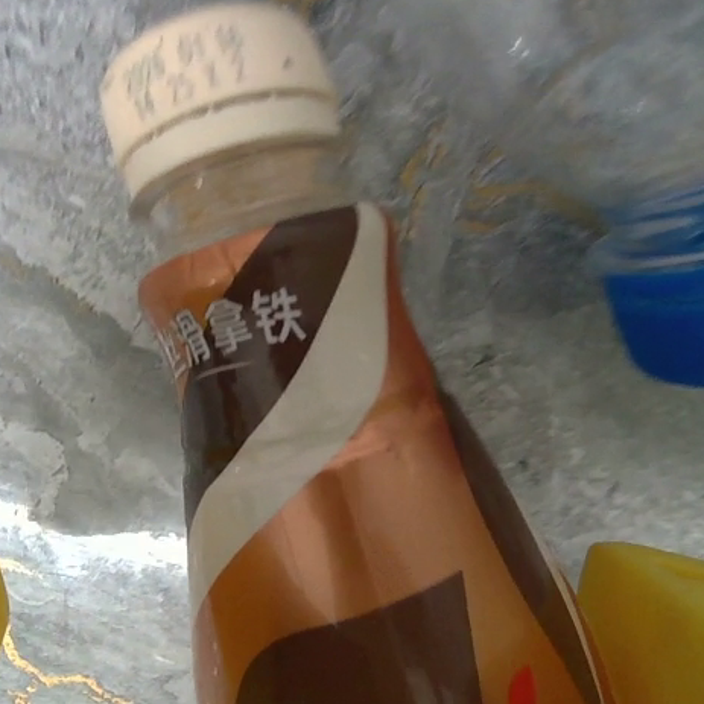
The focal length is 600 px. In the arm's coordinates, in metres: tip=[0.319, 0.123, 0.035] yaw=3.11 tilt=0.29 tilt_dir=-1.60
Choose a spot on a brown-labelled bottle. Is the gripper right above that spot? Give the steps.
Brown-labelled bottle: at (373, 578)
Going straight down, the gripper lands at: (293, 576)
Gap right in the picture ~ 0.009 m
Gap up in the picture ~ 0.015 m
Picture right, in the arm's axes = (cos(yaw), sin(yaw)) = (cos(3.11), sin(3.11)) = (-1.000, 0.032)
Picture up, in the arm's axes = (-sin(yaw), cos(yaw)) = (-0.032, -1.000)
Move = gap right * picture right + gap up * picture up = 0.009 * (-1.000, 0.032) + 0.015 * (-0.032, -1.000) = (-0.009, -0.015) m
Target = tip + move = (0.319, 0.123) + (-0.009, -0.015) = (0.310, 0.108) m
Distance to move = sqrt((-0.009)**2 + (-0.015)**2) = 0.017 m
Lined up (within 0.02 m)? 0.017 < 0.02, so yes
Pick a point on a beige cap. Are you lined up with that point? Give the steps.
Beige cap: at (228, 76)
Going straight down, the gripper lands at: (293, 576)
Gap right in the picture ~ -0.006 m
Gap up in the picture ~ 0.071 m
Picture right, in the arm's axes = (cos(yaw), sin(yaw)) = (cos(3.11), sin(3.11)) = (-1.000, 0.032)
Picture up, in the arm's axes = (-sin(yaw), cos(yaw)) = (-0.032, -1.000)
Move = gap right * picture right + gap up * picture up = -0.006 * (-1.000, 0.032) + 0.071 * (-0.032, -1.000) = (0.004, -0.071) m
Target = tip + move = (0.319, 0.123) + (0.004, -0.071) = (0.323, 0.052) m
Distance to move = sqrt(0.004**2 + (-0.071)**2) = 0.071 m
Lined up (within 0.02 m)? 0.071 >= 0.02, so no
